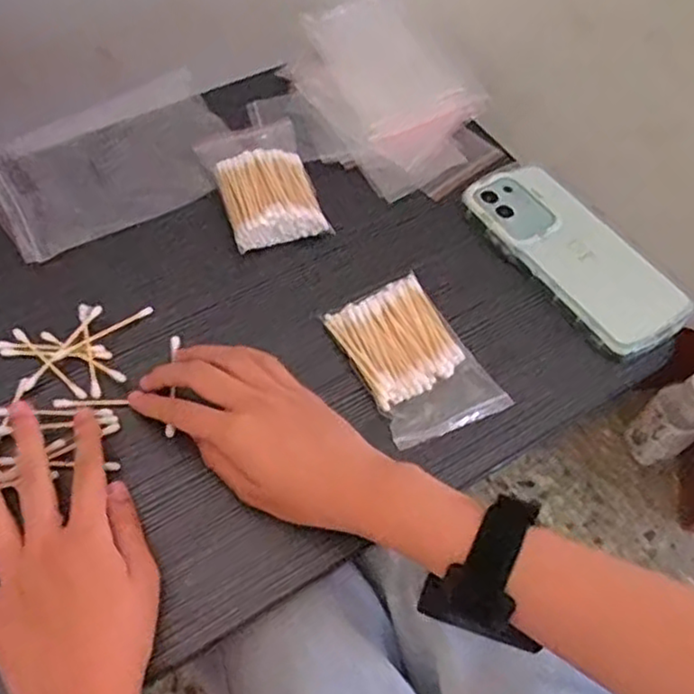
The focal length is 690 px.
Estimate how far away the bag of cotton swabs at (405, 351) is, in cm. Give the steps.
Endpoints: (375, 291), (458, 428)
True size ≈ 10.1 cm
Apparent size = √((458 - 375)² + (428 - 291)²) = 160 px
Depth = focal length · true size / apparent size = 690 · 10.1 / 160 = 43.6 cm
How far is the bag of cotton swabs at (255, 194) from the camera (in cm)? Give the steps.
Endpoints: (240, 130), (284, 243)
True size ≈ 9.0 cm
Apparent size = √((284 - 240)² + (243 - 130)²) = 121 px
Depth = focal length · true size / apparent size = 690 · 9.0 / 121 = 51.3 cm
